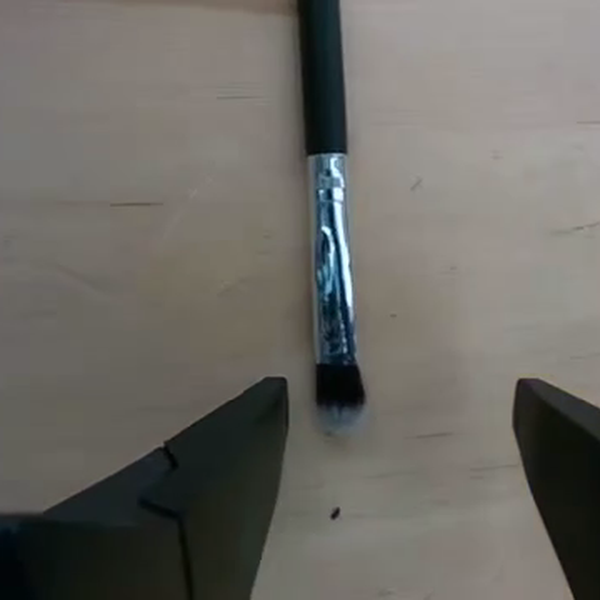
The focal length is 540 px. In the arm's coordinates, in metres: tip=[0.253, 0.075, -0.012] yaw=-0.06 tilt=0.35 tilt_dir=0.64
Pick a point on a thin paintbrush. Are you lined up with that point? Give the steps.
Thin paintbrush: at (340, 389)
Where the gripper would land: (394, 391)
Offset right in the image ~ -0.012 m
Offset up in the image ~ 0.002 m
Image right, in the arm's axes = (cos(yaw), sin(yaw)) = (cos(-0.06), sin(-0.06)) = (0.998, -0.060)
Image up, in the arm's axes = (-sin(yaw), cos(yaw)) = (0.060, 0.998)
Move = offset right * image right + offset up * image up = -0.012 * (0.998, -0.060) + 0.002 * (0.060, 0.998) = (-0.012, 0.003) m
Goal = tip + move = (0.253, 0.075) + (-0.012, 0.003) = (0.241, 0.078) m
Length of the move = sqrt((-0.012)**2 + 0.003**2) = 0.012 m
Lined up (within 0.02 m)? 0.012 < 0.02, so yes
